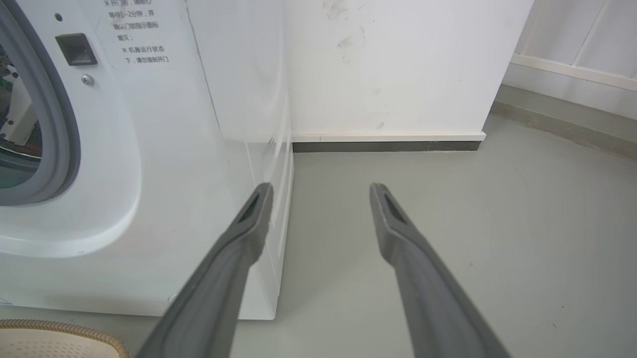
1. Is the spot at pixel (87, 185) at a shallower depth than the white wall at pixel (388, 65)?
Yes.
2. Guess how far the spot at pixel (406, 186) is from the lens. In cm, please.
Approximately 76.5 cm.
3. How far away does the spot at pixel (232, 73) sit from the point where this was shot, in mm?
Looks like 226 mm.
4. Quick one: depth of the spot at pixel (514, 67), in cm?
I'd say 116.0 cm.
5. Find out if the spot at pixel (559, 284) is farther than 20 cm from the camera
Yes.
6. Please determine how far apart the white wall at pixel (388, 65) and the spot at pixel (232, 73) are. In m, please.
They're about 0.621 m apart.
